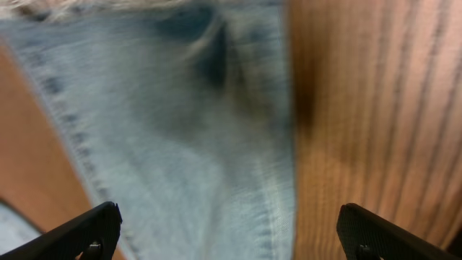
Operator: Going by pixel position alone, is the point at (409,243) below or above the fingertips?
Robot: below
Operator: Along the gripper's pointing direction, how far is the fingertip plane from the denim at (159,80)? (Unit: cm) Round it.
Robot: 4
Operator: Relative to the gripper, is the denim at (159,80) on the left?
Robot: yes
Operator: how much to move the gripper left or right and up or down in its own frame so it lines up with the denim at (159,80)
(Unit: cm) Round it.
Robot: left: 3 / up: 5
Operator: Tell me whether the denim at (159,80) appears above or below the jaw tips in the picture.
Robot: above
